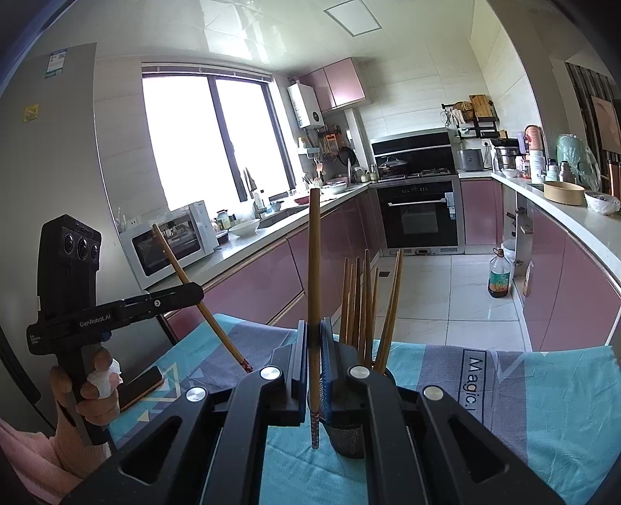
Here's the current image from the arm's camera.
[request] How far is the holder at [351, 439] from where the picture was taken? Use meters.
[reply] About 0.190 m
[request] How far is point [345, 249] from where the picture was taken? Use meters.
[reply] About 1.782 m
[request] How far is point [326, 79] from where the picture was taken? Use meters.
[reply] About 2.039 m
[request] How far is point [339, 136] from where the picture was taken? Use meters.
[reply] About 2.498 m
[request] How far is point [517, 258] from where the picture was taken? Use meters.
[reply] About 1.167 m
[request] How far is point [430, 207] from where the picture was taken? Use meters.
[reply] About 1.961 m
